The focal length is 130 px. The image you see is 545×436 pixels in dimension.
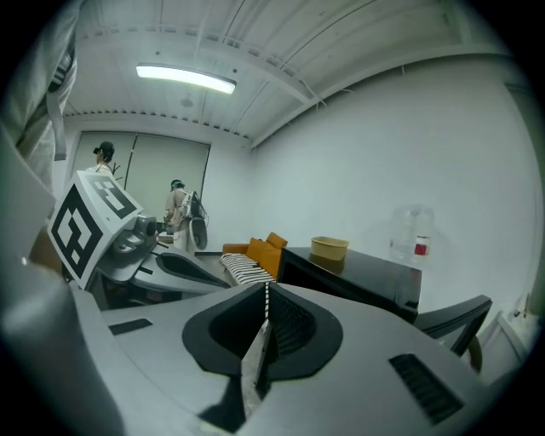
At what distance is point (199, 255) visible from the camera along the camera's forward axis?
93.51 inches

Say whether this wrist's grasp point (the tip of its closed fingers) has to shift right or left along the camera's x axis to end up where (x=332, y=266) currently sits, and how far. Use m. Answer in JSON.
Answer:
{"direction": "right", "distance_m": 0.183}

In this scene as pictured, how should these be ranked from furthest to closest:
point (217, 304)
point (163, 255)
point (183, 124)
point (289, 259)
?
point (183, 124)
point (289, 259)
point (163, 255)
point (217, 304)

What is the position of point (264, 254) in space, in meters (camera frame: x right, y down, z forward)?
(-0.111, 0.521, 1.778)

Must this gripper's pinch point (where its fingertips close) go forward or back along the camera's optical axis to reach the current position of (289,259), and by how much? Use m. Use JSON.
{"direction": "forward", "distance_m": 0.314}

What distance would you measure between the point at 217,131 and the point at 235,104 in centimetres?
96.6

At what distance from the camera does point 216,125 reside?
2336mm

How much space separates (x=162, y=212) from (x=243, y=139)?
2.487 metres

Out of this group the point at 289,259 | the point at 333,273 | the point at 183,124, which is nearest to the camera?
the point at 333,273

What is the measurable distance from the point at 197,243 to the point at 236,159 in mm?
2062

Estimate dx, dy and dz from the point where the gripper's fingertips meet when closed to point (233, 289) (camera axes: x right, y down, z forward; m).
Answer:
(-0.022, 0.003, -0.018)

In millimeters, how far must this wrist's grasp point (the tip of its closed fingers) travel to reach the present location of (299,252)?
339

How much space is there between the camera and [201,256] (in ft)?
7.728

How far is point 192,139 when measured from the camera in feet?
7.425

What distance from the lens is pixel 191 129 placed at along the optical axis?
7.224ft

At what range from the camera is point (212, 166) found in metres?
2.545

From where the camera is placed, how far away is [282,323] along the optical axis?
0.079 meters

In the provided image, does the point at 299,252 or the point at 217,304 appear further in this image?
the point at 299,252

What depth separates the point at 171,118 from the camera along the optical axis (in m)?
1.929

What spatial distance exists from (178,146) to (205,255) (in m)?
2.454

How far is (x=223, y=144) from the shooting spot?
2.590 metres

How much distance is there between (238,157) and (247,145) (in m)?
0.393

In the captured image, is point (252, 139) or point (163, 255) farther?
point (252, 139)

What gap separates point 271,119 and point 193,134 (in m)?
1.692

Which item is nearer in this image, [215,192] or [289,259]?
[289,259]

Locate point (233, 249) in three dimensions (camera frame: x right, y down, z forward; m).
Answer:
(-0.668, 0.550, 2.149)

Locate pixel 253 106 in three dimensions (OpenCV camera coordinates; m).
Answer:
(-0.322, -1.896, 1.775)
